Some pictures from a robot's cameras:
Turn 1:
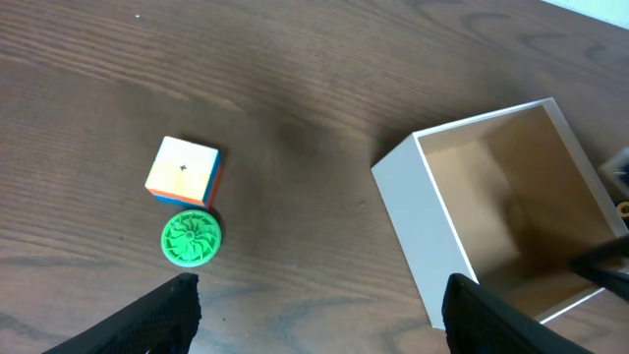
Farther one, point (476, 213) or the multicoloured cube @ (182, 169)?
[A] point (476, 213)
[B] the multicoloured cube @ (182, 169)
[A] point (476, 213)
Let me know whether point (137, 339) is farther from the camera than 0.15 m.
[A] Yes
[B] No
[B] No
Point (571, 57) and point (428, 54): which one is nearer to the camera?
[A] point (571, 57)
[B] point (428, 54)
[B] point (428, 54)
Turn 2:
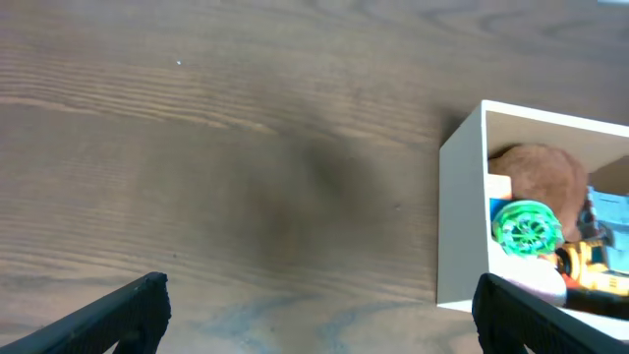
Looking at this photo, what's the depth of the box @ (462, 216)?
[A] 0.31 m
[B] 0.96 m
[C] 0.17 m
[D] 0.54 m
[A] 0.31 m
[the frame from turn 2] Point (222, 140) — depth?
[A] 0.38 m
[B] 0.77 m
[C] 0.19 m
[A] 0.38 m
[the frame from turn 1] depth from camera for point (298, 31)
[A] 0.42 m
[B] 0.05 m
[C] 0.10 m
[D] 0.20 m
[A] 0.42 m
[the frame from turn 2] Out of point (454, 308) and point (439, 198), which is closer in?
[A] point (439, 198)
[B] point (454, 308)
[B] point (454, 308)
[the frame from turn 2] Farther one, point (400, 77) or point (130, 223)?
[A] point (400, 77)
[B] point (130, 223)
[A] point (400, 77)
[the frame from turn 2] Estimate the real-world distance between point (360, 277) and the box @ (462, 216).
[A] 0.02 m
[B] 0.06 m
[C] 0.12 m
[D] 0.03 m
[C] 0.12 m
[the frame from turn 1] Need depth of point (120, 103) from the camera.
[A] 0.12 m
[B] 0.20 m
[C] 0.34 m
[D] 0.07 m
[C] 0.34 m
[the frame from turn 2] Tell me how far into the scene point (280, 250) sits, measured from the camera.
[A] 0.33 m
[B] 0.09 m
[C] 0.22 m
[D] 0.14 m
[A] 0.33 m
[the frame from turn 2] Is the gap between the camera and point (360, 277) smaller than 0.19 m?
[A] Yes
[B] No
[B] No
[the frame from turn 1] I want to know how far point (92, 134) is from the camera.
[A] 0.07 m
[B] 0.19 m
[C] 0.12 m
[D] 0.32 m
[D] 0.32 m
